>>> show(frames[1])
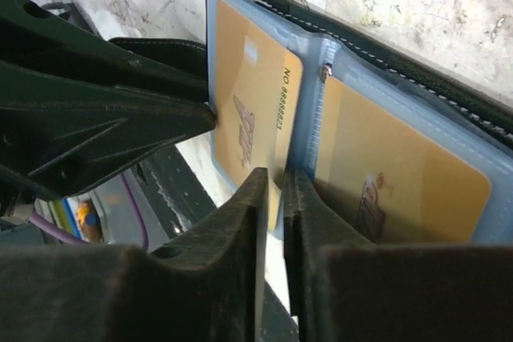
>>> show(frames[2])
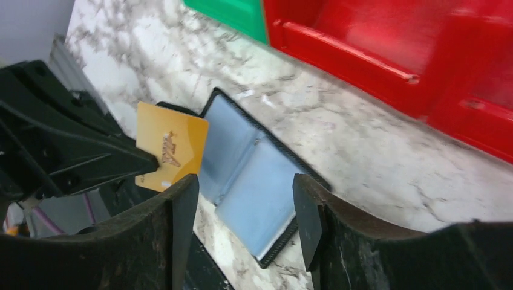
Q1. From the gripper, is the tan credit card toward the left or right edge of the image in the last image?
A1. Left.

